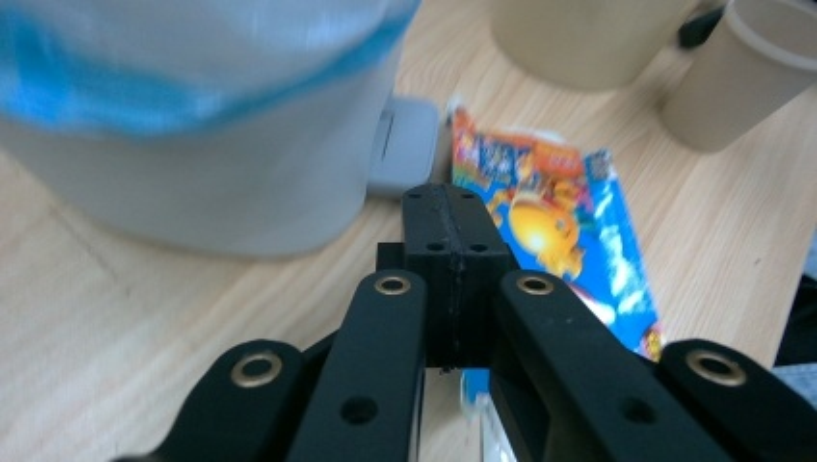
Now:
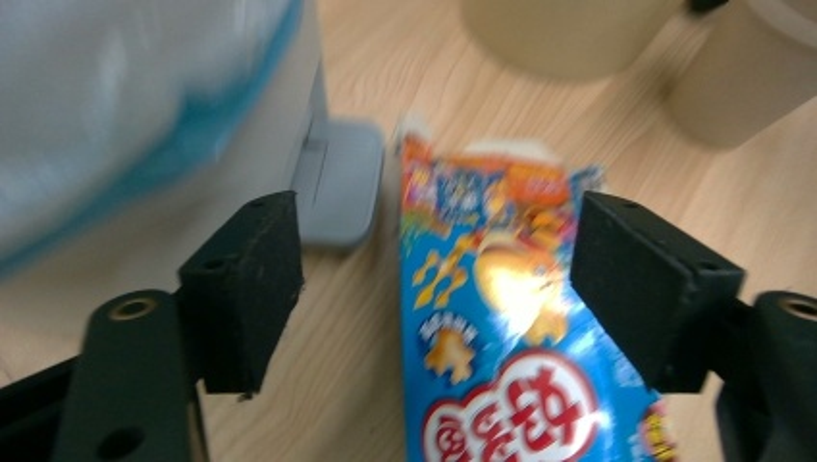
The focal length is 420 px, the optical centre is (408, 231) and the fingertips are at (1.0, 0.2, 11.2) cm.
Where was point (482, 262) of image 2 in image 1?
[515, 212]
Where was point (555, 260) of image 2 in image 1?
[572, 218]
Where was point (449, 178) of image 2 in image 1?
[489, 146]
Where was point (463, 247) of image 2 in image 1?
[499, 198]
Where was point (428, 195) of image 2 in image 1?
[473, 156]
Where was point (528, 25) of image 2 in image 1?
[551, 41]
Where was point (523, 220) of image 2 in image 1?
[546, 185]
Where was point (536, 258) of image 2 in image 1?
[557, 215]
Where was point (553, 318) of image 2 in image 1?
[571, 259]
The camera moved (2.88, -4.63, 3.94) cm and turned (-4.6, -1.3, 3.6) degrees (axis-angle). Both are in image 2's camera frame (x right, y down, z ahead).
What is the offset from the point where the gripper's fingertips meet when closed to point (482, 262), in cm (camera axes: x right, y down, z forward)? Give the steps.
Match in image 1: (515, 212)
Lens distortion: small
With the camera's turn undone = (515, 212) rotated by (4.6, 1.3, -3.6) degrees = (524, 171)
Parallax in y = 171 − 262 = -91 px
Pixels from centre = 171 − 231 = -60 px
Depth = (focal length × move down − pixels from centre × move ahead) / parallax = (420 × (-4.63) − (-60) × 3.94) / (-91) = (-1944.6 − (-236.4)) / (-91) = -1708.2 / (-91) = 18.8 cm
Right of the camera = (x − centre x) × depth / focal length = (482 − 408) × 18.8 / 420 = 3.3 cm
Down from the camera = (y − centre y) × depth / focal length = (262 − 231) × 18.8 / 420 = 1.4 cm
From the fingertips = (right, down, depth) − fingertips = (3.3, 1.4, 18.8) − (1.0, 0.2, 11.2) = (2.3, 1.2, 7.6) cm
Is that point where the fingertips would close? no
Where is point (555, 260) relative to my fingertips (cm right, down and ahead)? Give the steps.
Match in image 1: (572, 218)
Lens distortion: small
With the camera's turn undone = (572, 218) rotated by (4.6, 1.3, -3.6) degrees = (582, 173)
Parallax in y = 173 − 260 = -87 px
Pixels from centre = 173 − 231 = -58 px
Depth = (focal length × move down − pixels from centre × move ahead) / parallax = (420 × (-4.63) − (-58) × 3.94) / (-87) = (-1944.6 − (-228.52)) / (-87) = -1716.08 / (-87) = 19.7 cm
Right of the camera = (x − centre x) × depth / focal length = (555 − 408) × 19.7 / 420 = 6.9 cm
Down from the camera = (y − centre y) × depth / focal length = (260 − 231) × 19.7 / 420 = 1.4 cm
From the fingertips = (right, down, depth) − fingertips = (6.9, 1.4, 19.7) − (1.0, 0.2, 11.2) = (5.9, 1.2, 8.5) cm
Is that point where the fingertips would close? no
